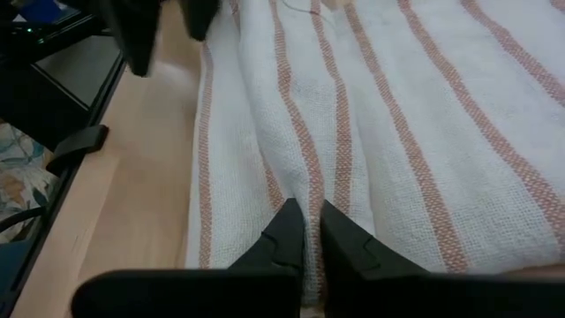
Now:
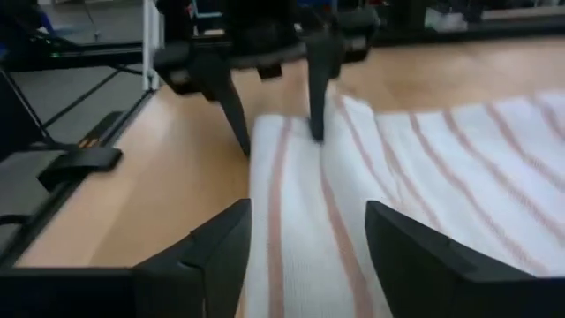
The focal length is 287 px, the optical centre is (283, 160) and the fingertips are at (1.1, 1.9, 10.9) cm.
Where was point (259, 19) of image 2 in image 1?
out of view
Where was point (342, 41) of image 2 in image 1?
out of view
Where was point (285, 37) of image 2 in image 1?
out of view
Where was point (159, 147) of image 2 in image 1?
[138, 111]
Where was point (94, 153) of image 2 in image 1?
[84, 135]
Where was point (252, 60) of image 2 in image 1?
out of view
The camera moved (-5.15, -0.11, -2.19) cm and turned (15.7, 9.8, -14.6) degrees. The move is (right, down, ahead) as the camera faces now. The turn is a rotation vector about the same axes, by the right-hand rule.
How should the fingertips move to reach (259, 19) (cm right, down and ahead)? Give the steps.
In image 1: out of view, so can't triangulate
Depth by eye ≈ 23.2 cm
Right of the camera = (x - centre x) · depth / focal length = (259 - 283) · 23.2 / 287 = -1.9 cm
Down from the camera = (y - centre y) · depth / focal length = (19 - 160) · 23.2 / 287 = -11.4 cm
Offset = (right, down, depth) - fingertips = (-1.9, -11.4, 23.2) - (1.1, 1.9, 10.9) = (-3.0, -13.3, 12.3) cm
Would closing now pinch that exact spot? no
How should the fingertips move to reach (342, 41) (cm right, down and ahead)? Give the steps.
In image 1: out of view, so can't triangulate
Depth by eye ≈ 23.2 cm
Right of the camera = (x - centre x) · depth / focal length = (342 - 283) · 23.2 / 287 = 4.8 cm
Down from the camera = (y - centre y) · depth / focal length = (41 - 160) · 23.2 / 287 = -9.6 cm
Offset = (right, down, depth) - fingertips = (4.8, -9.6, 23.2) - (1.1, 1.9, 10.9) = (3.7, -11.5, 12.3) cm
Would closing now pinch that exact spot? no
